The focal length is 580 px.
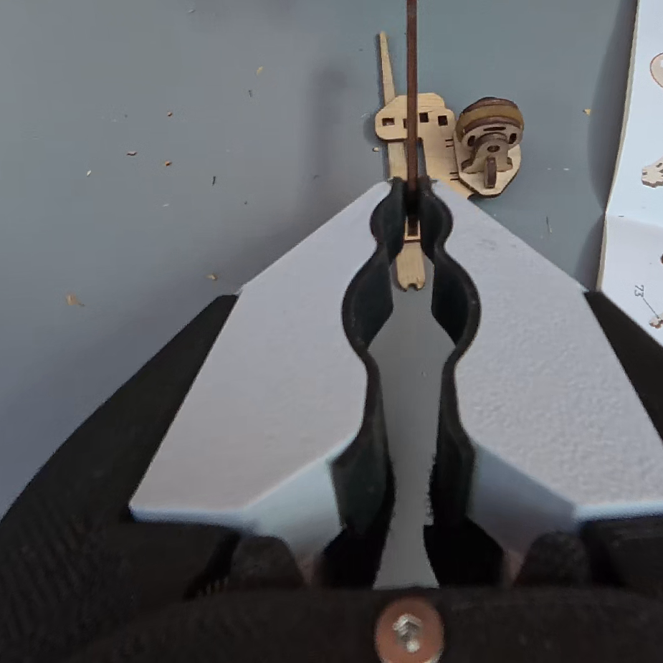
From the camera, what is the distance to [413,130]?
154 millimetres

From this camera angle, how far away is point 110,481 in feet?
0.250

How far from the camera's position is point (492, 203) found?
18.5 centimetres

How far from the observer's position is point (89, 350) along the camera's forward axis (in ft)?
0.619

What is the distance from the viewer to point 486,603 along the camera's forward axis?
2.20 inches

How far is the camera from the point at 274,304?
0.097 m

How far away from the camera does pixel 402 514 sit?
0.541 ft

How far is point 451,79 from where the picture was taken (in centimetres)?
19.9

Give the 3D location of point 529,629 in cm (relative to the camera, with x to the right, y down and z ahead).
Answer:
(1.8, 2.5, 5.4)

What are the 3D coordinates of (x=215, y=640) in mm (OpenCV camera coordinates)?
(-9, 26, 58)

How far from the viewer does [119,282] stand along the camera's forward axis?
0.194m
